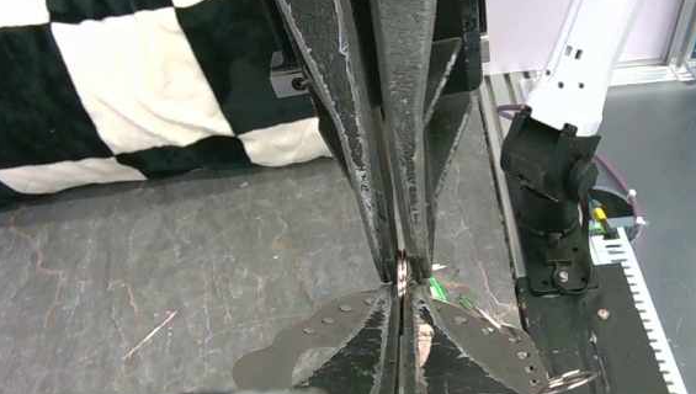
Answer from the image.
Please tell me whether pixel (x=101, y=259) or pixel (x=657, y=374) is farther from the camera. Pixel (x=101, y=259) is further away.
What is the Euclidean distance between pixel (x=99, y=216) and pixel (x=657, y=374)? About 68.1 cm.
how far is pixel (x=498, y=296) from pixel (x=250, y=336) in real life Approximately 26.0 cm.
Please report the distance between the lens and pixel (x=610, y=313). Maybe 49.1 cm.
